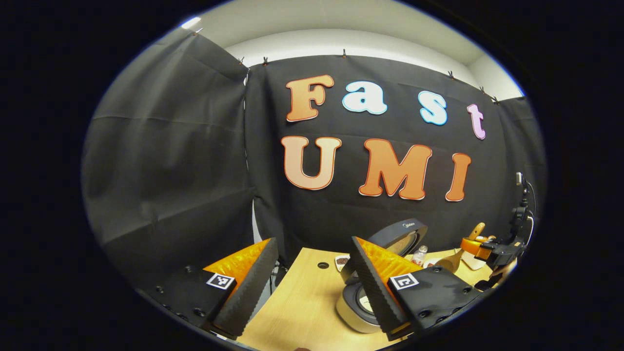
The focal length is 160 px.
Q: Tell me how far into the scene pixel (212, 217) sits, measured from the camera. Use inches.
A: It's about 24.1in away.
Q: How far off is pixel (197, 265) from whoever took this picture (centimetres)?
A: 45.8cm, roughly.
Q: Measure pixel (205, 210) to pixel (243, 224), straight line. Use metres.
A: The distance is about 0.335m.
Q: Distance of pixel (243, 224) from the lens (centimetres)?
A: 86.2cm.
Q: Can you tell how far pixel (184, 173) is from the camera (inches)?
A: It's 18.8in away.
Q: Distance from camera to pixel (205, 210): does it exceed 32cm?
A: Yes
